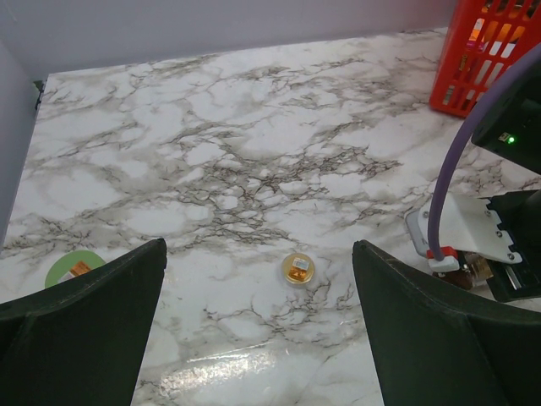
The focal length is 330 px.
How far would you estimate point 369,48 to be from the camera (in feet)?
2.10

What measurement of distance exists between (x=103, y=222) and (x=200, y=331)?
0.657 feet

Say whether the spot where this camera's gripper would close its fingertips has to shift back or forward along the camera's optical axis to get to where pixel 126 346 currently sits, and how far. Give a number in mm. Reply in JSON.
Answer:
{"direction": "back", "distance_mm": 40}

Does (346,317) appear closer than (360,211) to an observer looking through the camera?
Yes

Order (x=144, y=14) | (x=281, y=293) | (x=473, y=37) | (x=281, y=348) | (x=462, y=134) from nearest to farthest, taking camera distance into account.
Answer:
(x=462, y=134)
(x=281, y=348)
(x=281, y=293)
(x=473, y=37)
(x=144, y=14)

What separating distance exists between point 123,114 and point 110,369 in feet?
1.73

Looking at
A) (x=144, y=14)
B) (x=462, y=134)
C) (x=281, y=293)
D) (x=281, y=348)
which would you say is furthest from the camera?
(x=144, y=14)

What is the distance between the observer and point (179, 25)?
1.949ft

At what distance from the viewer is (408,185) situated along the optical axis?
1.521 feet

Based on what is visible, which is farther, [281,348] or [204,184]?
[204,184]

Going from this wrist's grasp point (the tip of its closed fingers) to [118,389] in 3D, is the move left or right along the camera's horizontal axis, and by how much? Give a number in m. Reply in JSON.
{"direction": "left", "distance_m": 0.043}

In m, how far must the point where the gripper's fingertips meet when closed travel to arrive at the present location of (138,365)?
0.07

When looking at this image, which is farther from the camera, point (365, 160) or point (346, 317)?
point (365, 160)

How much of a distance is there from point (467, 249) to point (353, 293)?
155mm

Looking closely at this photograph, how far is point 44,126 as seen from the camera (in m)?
0.53

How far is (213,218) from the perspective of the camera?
1.434 ft

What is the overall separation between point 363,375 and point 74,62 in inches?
27.37

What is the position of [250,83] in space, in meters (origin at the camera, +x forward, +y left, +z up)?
(0.584, 0.039, 0.219)

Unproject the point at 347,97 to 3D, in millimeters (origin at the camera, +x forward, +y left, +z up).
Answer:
(563, -128, 186)

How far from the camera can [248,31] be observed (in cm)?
62.6

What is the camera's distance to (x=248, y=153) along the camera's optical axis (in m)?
0.50

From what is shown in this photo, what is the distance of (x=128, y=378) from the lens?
0.365 feet

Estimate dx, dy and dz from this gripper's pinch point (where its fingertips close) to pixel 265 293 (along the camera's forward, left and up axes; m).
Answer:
(0.234, 0.002, -0.081)

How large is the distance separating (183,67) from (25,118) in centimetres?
28.3

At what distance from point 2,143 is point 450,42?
0.67 m

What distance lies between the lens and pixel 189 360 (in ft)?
1.13

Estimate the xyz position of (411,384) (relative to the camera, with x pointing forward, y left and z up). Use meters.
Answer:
(0.089, -0.037, -0.048)
